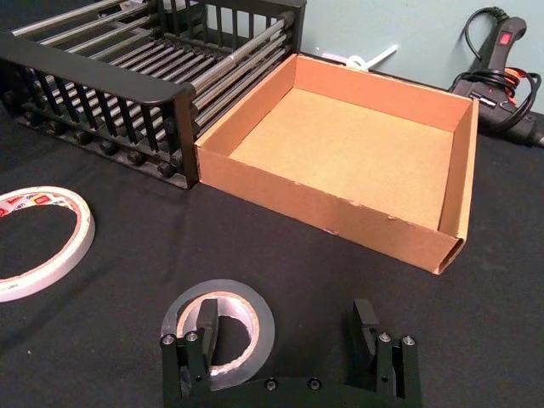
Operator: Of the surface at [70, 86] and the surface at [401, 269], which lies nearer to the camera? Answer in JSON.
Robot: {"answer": "surface at [401, 269]"}
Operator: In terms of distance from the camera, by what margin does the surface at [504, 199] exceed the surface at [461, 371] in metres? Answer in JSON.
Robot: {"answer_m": 0.102}
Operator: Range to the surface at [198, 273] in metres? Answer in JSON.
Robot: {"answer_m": 0.223}
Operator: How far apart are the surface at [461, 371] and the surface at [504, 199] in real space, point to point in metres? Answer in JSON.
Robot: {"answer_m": 0.172}
